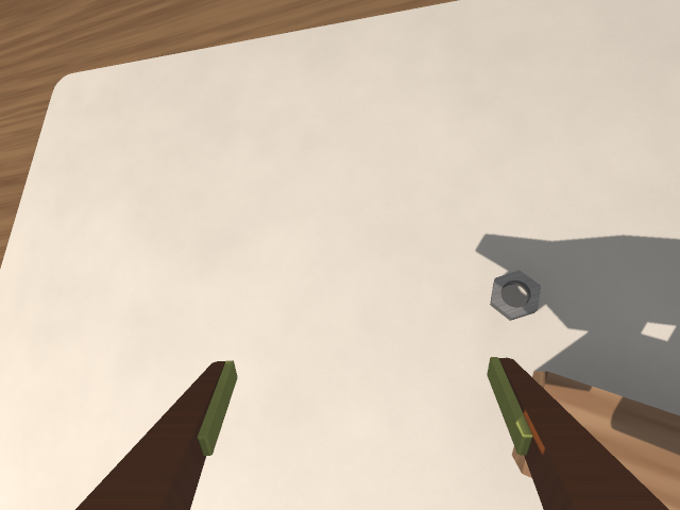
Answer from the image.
(1) what's the real distance the point at (12, 307) to the nut seen at (522, 283)
A: 329 millimetres
B: 199 millimetres
Solution: A
(2) Could you tell me how far apart the point at (655, 437) and the point at (587, 255) really are?
A: 79 millimetres
B: 39 millimetres
C: 19 millimetres
Solution: A
(3) Compare the point at (265, 233) with the point at (419, 464): which one is closer to the camera?
A: the point at (419, 464)
B: the point at (265, 233)
Solution: A
